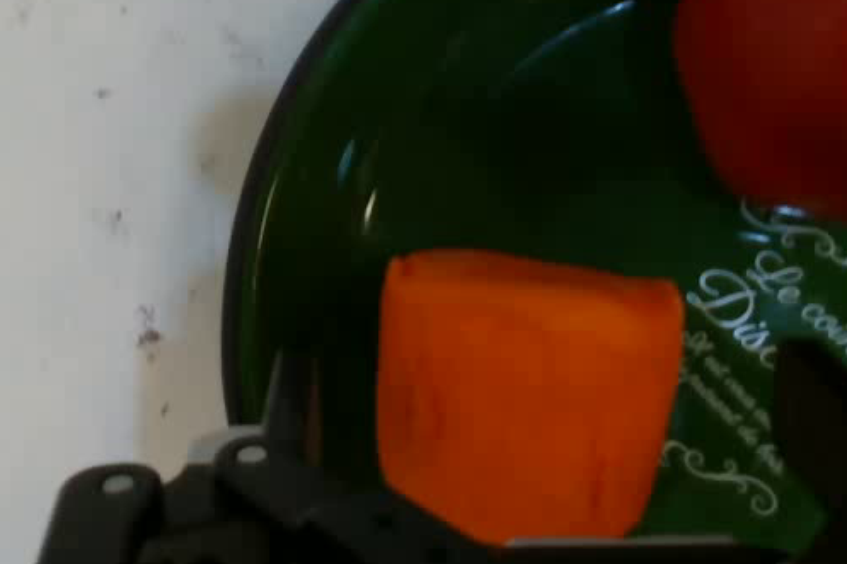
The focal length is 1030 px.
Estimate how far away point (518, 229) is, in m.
0.241
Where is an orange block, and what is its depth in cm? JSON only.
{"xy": [522, 382], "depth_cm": 18.4}
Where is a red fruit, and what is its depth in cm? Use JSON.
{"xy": [795, 40], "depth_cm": 18.6}
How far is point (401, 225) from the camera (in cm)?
24.3
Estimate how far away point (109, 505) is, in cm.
11.7
